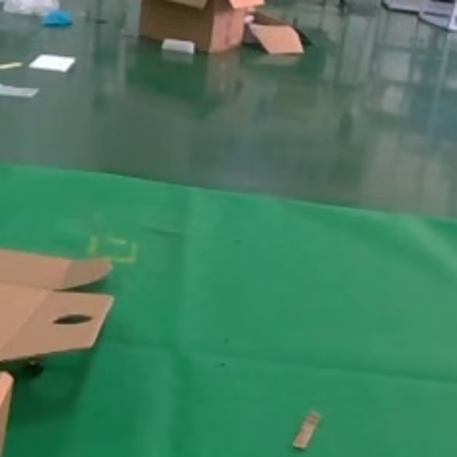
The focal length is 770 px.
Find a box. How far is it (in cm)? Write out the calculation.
Pixel: (198, 8)
Edges: (141, 3), (244, 17)
Apparent size = sqrt((244 - 141)^2 + (17 - 3)^2) = 104 px
True size: about 57.1 cm
Distance = focal length * true size / apparent size = 770 * 57.1 / 104 = 422.8 cm
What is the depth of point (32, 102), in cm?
321.6
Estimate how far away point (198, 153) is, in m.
2.960
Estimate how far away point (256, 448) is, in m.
0.427
